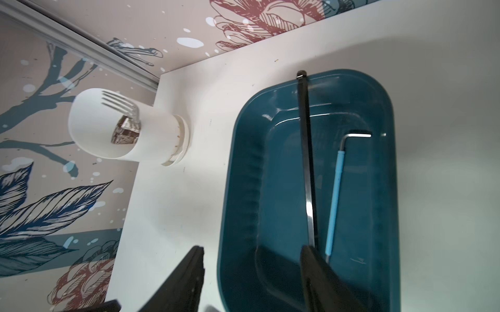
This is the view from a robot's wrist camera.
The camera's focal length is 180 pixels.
Query: Which way to the white cup from the tool tip, left or right?
A. right B. left
Result: B.
Query: How far is the white cup from me, looking through this camera?
A. 23.1 cm B. 15.6 cm C. 34.3 cm
Result: C.
